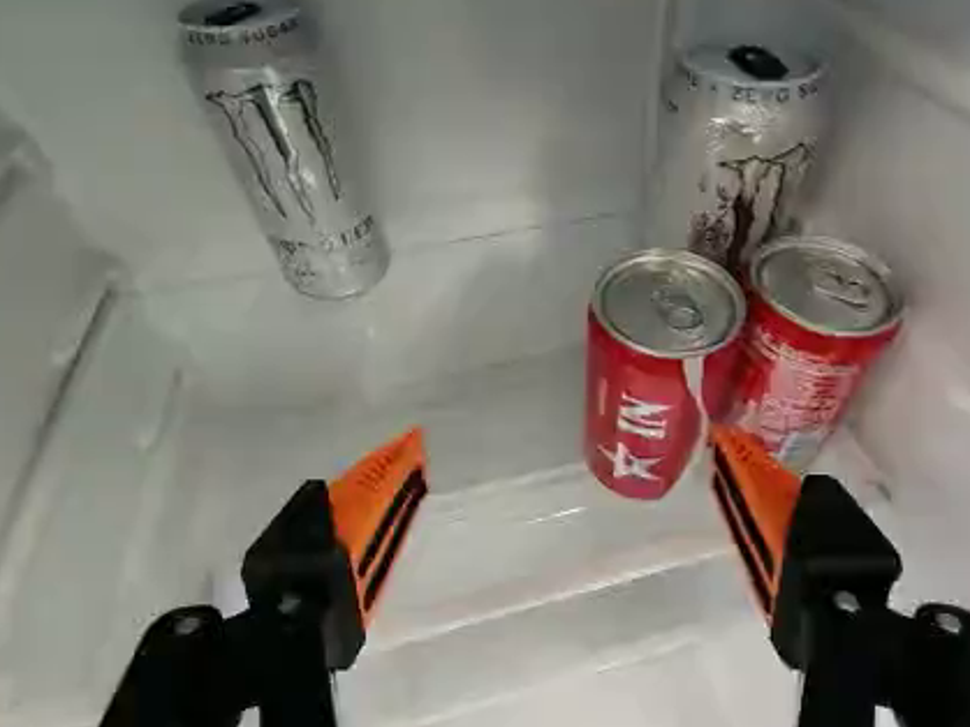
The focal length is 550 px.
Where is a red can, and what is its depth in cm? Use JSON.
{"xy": [667, 309], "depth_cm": 19.5}
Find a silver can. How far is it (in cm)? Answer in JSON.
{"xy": [246, 38], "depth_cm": 23.5}
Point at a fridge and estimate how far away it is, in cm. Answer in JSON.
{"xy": [70, 385], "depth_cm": 29.9}
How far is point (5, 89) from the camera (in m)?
0.271
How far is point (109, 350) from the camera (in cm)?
33.2
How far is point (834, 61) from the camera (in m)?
0.225
